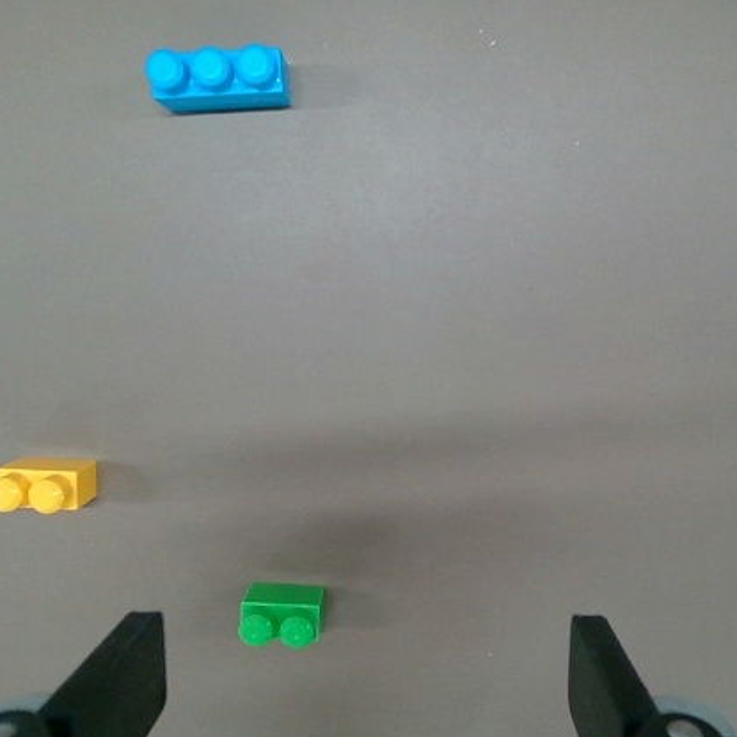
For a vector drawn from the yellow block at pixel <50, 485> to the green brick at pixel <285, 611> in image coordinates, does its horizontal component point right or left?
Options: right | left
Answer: right
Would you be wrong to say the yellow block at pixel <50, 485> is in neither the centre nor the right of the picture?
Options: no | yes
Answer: no
